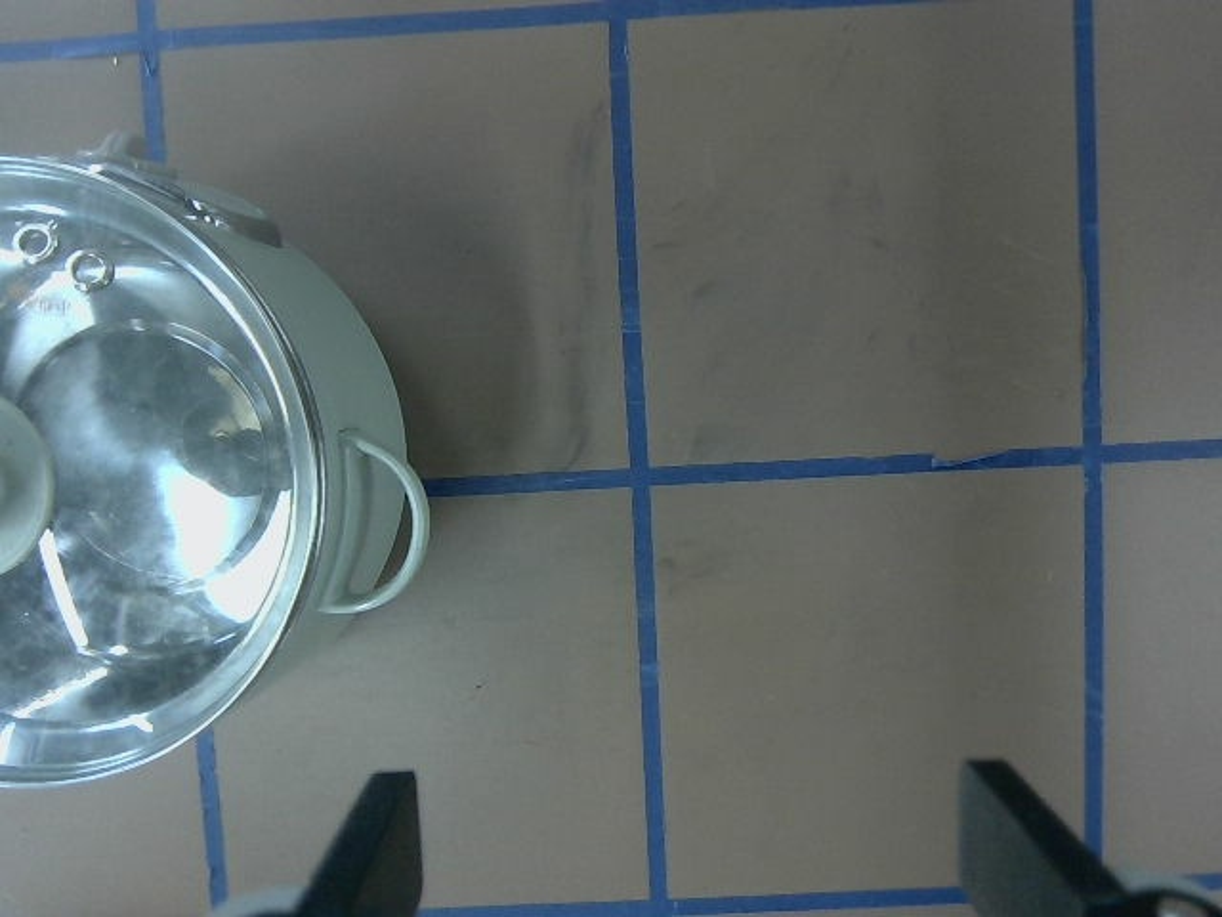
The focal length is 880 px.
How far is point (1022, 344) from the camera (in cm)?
45.7
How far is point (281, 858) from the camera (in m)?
0.485
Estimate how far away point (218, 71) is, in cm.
45.2
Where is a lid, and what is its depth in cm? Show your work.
Location: (159, 463)
Edge pixels: (160, 195), (160, 753)
Size in the image = 753 - 195 = 558 px
True size: about 21.6 cm
Depth = focal length * true size / size in the image = 880 * 21.6 / 558 = 34.1 cm
